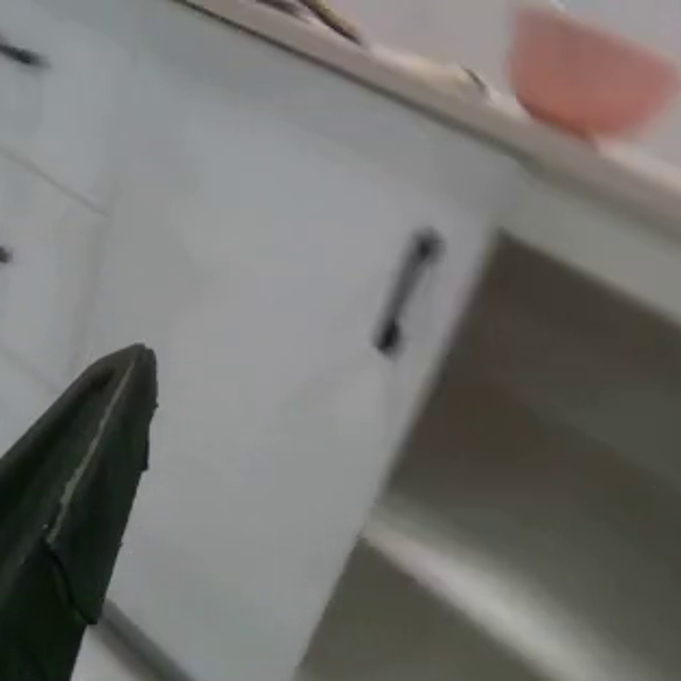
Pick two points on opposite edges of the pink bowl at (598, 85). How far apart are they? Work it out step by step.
Physical size: about 12.1 cm
Edges: (513, 50), (659, 111)
Size in the image = sqrt((659 - 513)^2 + (111 - 50)^2) = 158 px
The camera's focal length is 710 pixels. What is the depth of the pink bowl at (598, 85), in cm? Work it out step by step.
Distance from the camera = focal length * physical size / size in the image = 710 * 12.1 / 158 = 54.4 cm
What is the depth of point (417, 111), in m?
0.510
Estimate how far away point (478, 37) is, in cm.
105.0
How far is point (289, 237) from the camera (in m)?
0.598
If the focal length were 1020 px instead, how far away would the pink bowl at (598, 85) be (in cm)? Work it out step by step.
Distance from the camera = focal length * physical size / size in the image = 1020 * 12.1 / 158 = 78.1 cm
